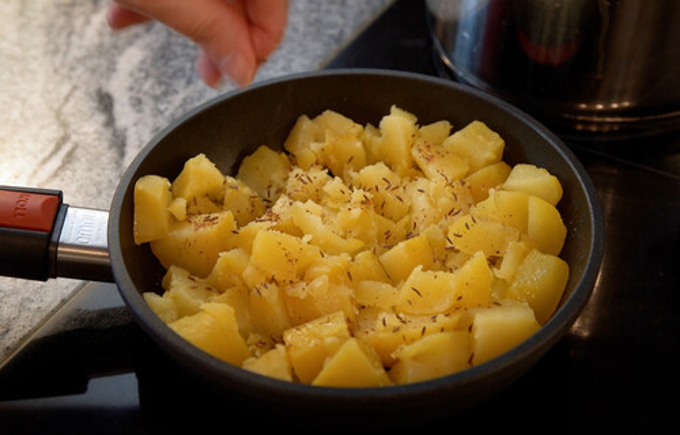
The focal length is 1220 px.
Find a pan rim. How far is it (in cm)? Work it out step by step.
Location: (362, 394)
Endpoints: (117, 276), (599, 260)
Apparent span = √((599 - 117)² + (276 - 260)²) = 482 px
True span ≈ 23.8 cm
Depth = focal length · true span / apparent span = 1220 · 23.8 / 482 = 60.2 cm
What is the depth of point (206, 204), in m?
0.74
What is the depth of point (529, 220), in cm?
70.4
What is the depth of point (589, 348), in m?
0.70
